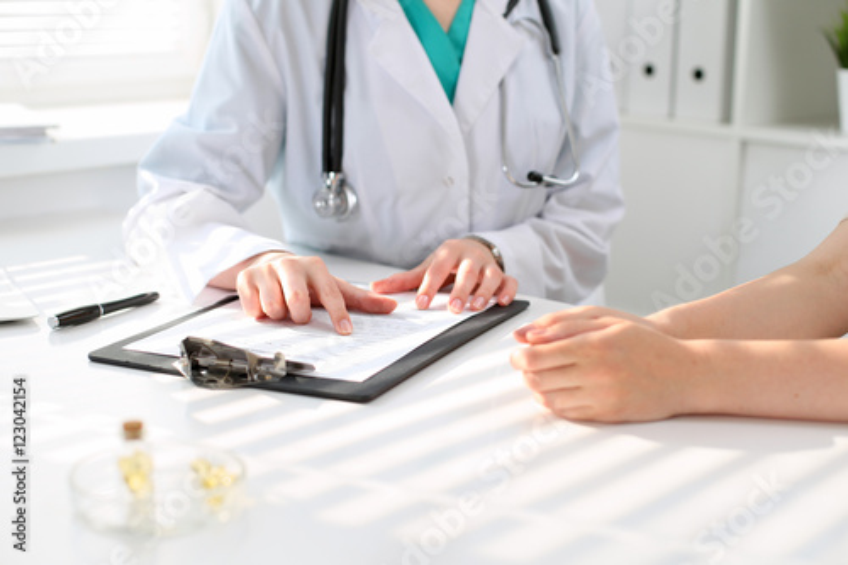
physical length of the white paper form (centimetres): 28
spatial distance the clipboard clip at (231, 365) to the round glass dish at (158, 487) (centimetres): 21
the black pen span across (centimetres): 1
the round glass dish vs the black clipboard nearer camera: round glass dish
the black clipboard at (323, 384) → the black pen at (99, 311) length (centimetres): 27
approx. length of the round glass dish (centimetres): 11
